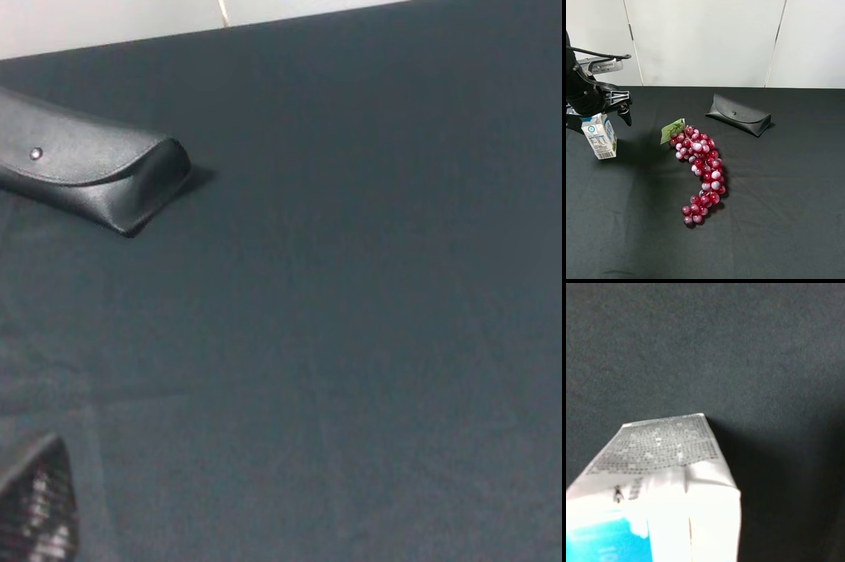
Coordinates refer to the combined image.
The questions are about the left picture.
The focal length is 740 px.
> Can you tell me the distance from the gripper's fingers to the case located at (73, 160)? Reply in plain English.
It measures 0.415 m.
